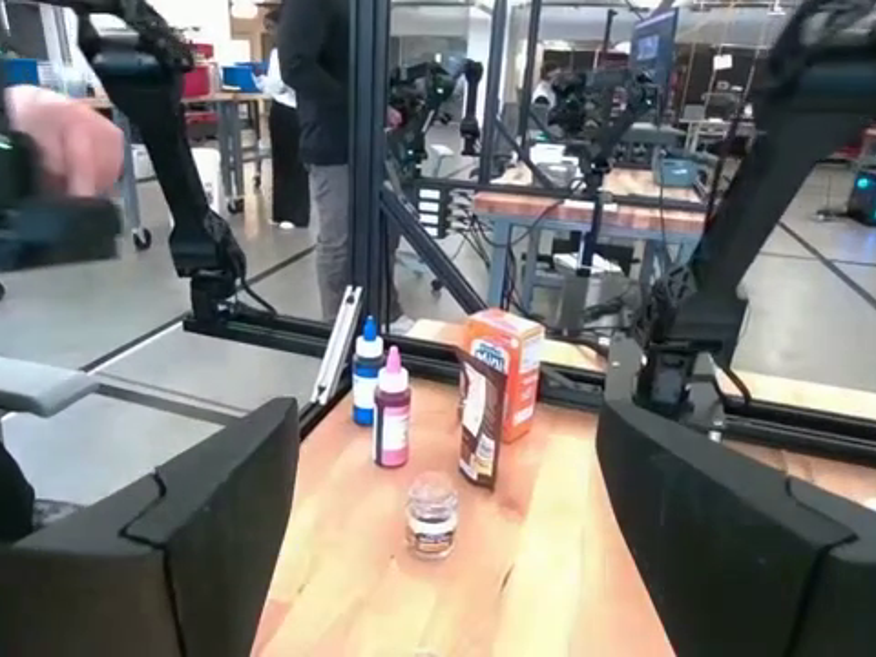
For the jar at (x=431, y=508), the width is 1.5 inches.
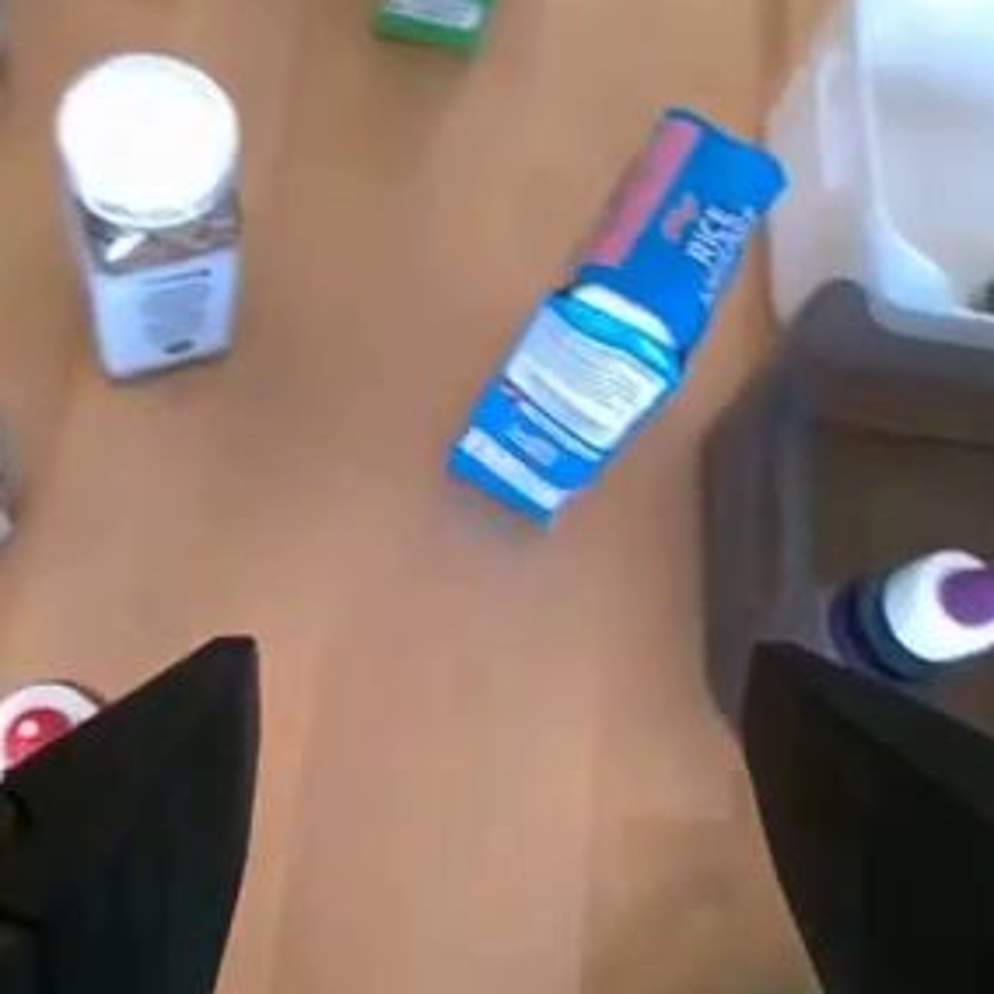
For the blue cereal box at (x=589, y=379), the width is 1.3 inches.
